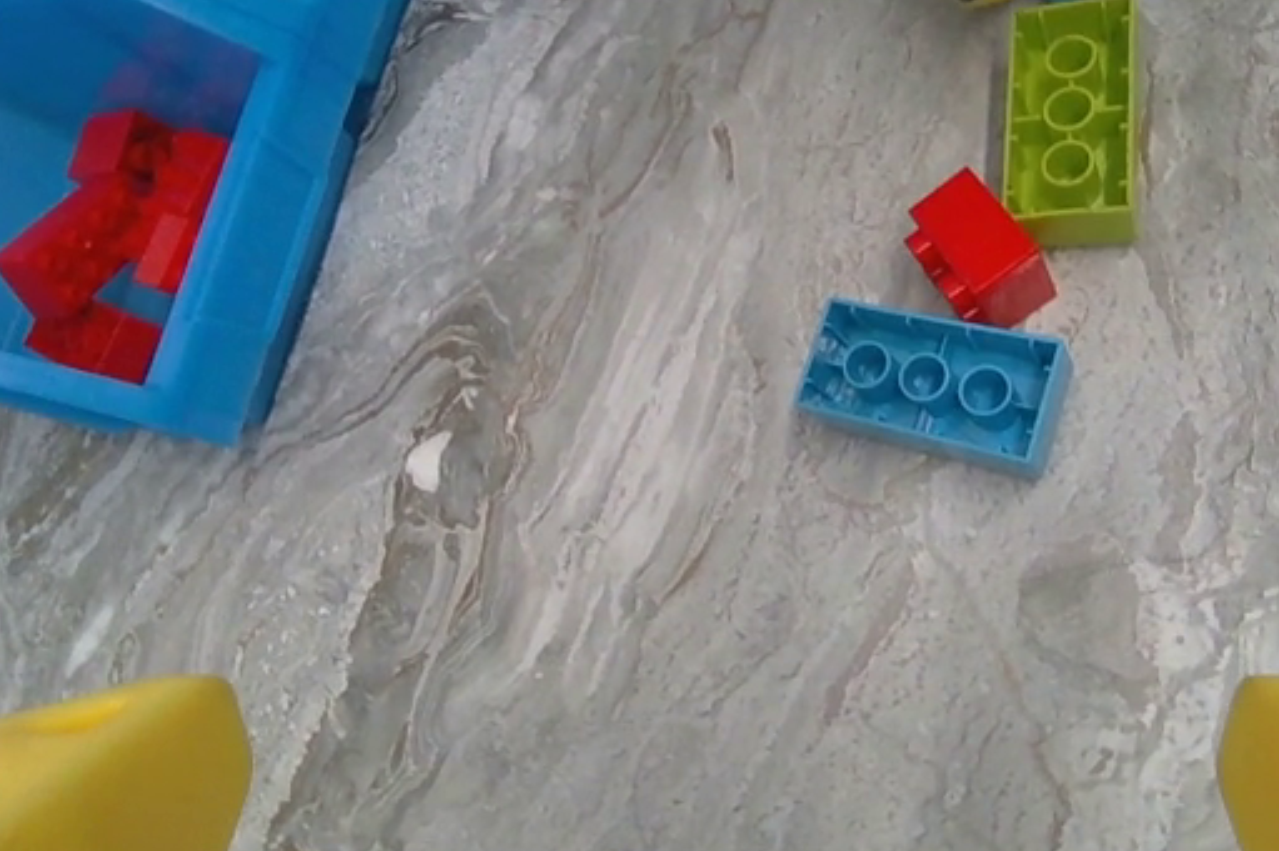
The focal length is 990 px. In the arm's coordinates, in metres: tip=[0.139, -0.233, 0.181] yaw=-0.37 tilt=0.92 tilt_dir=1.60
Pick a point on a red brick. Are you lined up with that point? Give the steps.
Red brick: pixel (982, 246)
Going straight down, the gripper lands at: (1052, 748)
Error right in the image: about 0.002 m
Error up in the image: about 0.117 m
Image right, in the arm's axes = (cos(yaw), sin(yaw)) = (cos(-0.37), sin(-0.37)) = (0.932, -0.362)
Image up, in the arm's axes = (-sin(yaw), cos(yaw)) = (0.362, 0.932)
Move = error right * image right + error up * image up = 0.002 * (0.932, -0.362) + 0.117 * (0.362, 0.932) = (0.044, 0.108) m
Goal = tip + move = (0.139, -0.233) + (0.044, 0.108) = (0.183, -0.125) m
Length of the move = sqrt(0.044^2 + 0.108^2) = 0.117 m
Lined up (within 0.02 m)? 0.117 >= 0.02, so no
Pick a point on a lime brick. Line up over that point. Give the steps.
Lime brick: pixel (1072, 116)
Going straight down, the gripper lands at: (1052, 748)
Error right in the image: about 0.027 m
Error up in the image: about 0.158 m
Image right, in the arm's axes = (cos(yaw), sin(yaw)) = (cos(-0.37), sin(-0.37)) = (0.932, -0.362)
Image up, in the arm's axes = (-sin(yaw), cos(yaw)) = (0.362, 0.932)
Move = error right * image right + error up * image up = 0.027 * (0.932, -0.362) + 0.158 * (0.362, 0.932) = (0.082, 0.137) m
Goal = tip + move = (0.139, -0.233) + (0.082, 0.137) = (0.221, -0.096) m
Length of the move = sqrt(0.082^2 + 0.137^2) = 0.160 m
Lined up before moving (within 0.02 m)? 0.160 >= 0.02, so no
